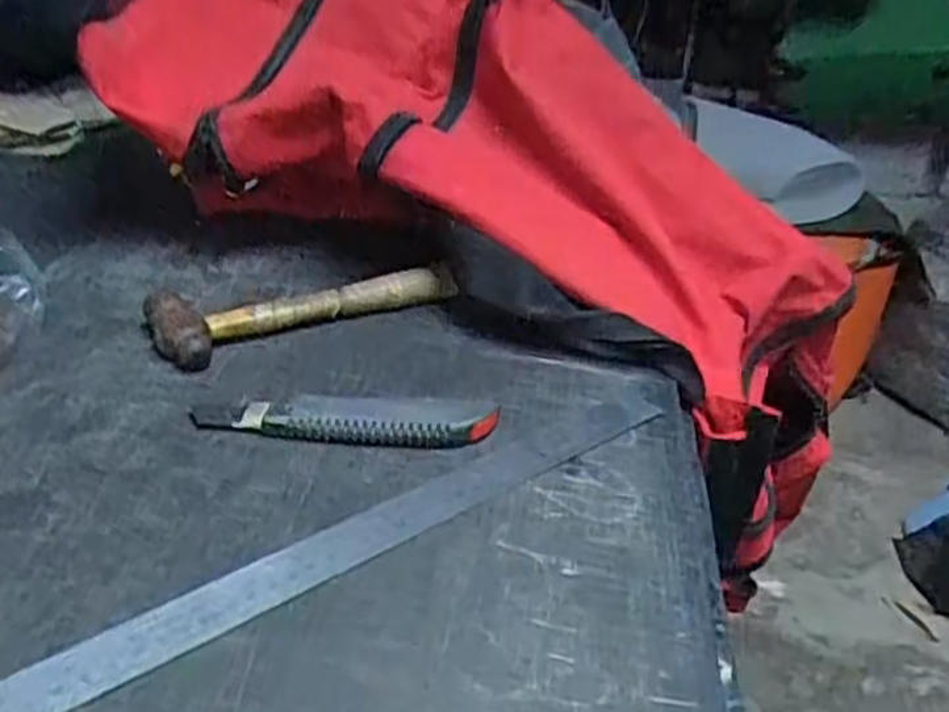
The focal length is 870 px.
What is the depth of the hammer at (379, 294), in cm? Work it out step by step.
Opposite edges: (144, 322), (457, 292)
Real span parallel to the image plane: about 21.5 cm
Span in the image = sqrt((457 - 144)^2 + (322 - 292)^2) = 314 px
Depth = focal length * real span / span in the image = 870 * 21.5 / 314 = 59.6 cm
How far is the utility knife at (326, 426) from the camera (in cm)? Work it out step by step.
Opposite edges: (190, 414), (495, 428)
Real span parallel to the image plane: about 16.9 cm
Span in the image = sqrt((495 - 190)^2 + (428 - 414)^2) = 305 px
Depth = focal length * real span / span in the image = 870 * 16.9 / 305 = 48.2 cm
